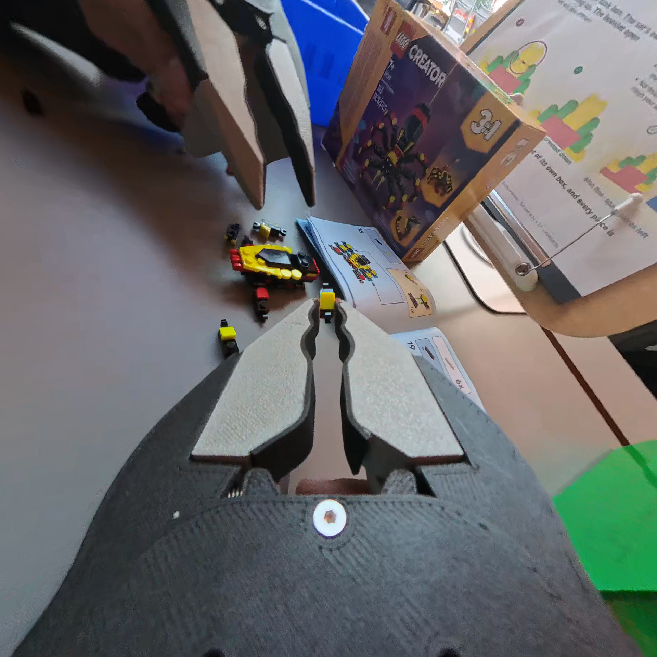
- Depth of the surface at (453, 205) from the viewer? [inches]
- It's about 9.4 inches away.
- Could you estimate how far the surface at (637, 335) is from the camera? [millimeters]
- Roughly 1470 millimeters from the viewpoint.
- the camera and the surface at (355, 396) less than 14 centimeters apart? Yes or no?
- yes
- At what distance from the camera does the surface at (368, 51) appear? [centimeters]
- I'd say 27.1 centimeters.
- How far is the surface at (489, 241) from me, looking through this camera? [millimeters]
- Close to 261 millimeters.
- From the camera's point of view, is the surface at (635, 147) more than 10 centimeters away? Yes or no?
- yes
